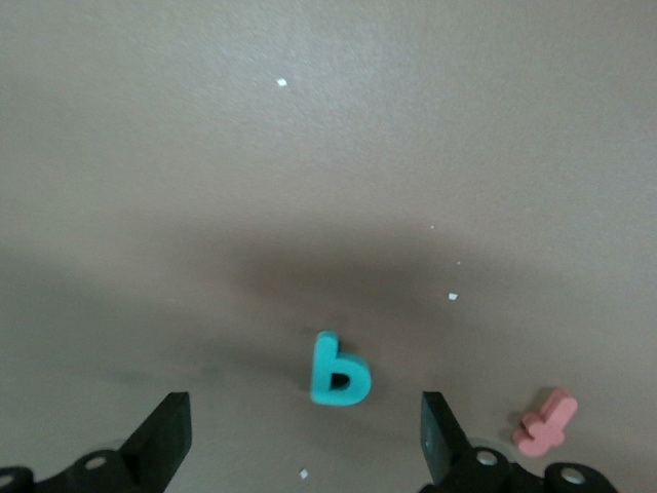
Which is nearer to us in this shot, the spot at (70,443) or the spot at (462,76)?
the spot at (462,76)
how far away is the spot at (487,168) from the camera in this shot
6.4 inches
What depth does the camera see the spot at (421,130) at?
6.2 inches
Under 3 inches from the camera, the spot at (45,377)?
no
dist the spot at (421,130) to the spot at (462,76)?
1.0 inches
The spot at (301,479) — depth?
7.6 inches
Roughly how far is the spot at (301,479) from the spot at (487,168) in the actual scene?
6.6 inches
The spot at (108,293) is how far from the camera?
6.8 inches
